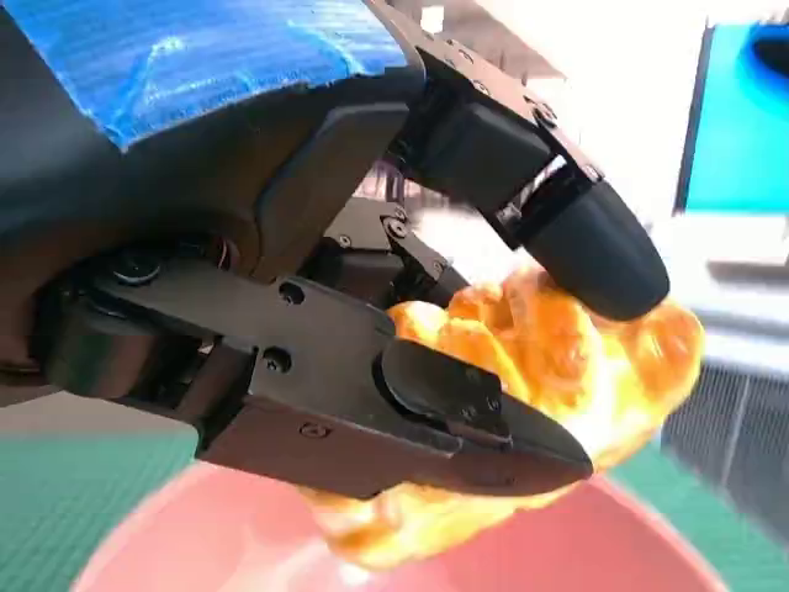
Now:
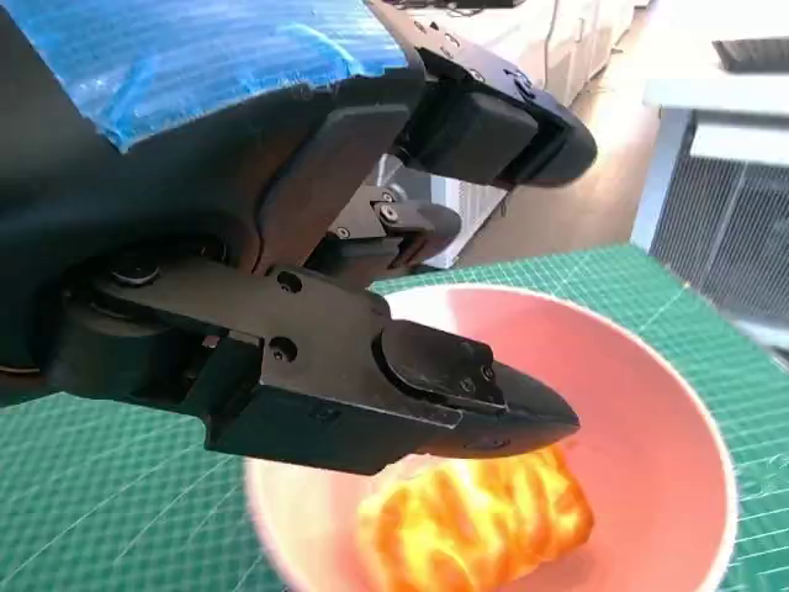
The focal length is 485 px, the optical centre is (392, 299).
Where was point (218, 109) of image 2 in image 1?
on the gripper
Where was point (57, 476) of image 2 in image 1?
out of view
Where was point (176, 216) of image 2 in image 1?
on the gripper
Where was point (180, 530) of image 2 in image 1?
out of view
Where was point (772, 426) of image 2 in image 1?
out of view
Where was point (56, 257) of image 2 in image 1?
on the gripper
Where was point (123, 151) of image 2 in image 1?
on the gripper
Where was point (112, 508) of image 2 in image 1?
out of view
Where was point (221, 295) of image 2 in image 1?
on the gripper
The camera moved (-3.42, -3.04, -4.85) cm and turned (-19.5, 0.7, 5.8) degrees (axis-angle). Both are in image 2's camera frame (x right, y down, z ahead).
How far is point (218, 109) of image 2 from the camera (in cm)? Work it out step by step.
Same point in image 1: it moves with the camera, so can't triangulate
Depth by eye ≈ 5.4 cm
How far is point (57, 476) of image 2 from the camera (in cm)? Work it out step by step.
Same point in image 1: out of view, so can't triangulate
Depth by eye ≈ 31.1 cm
